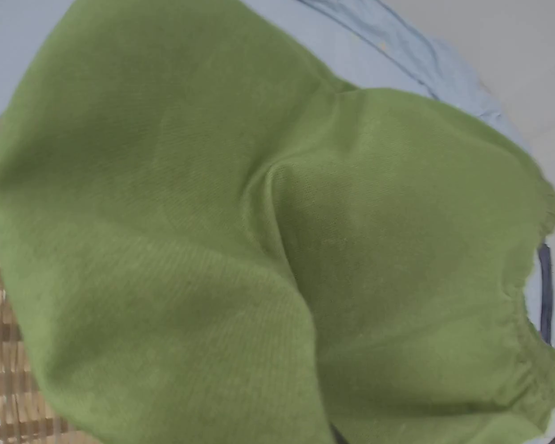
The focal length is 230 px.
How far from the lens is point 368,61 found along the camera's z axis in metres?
0.330

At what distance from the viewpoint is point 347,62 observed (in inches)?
11.59

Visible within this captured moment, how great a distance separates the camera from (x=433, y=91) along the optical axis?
0.411m

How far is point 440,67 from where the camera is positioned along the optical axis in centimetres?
40.3

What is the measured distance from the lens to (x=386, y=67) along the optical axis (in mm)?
352

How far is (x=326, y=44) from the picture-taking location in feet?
0.967

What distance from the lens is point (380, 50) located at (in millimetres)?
379

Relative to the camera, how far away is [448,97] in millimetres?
419
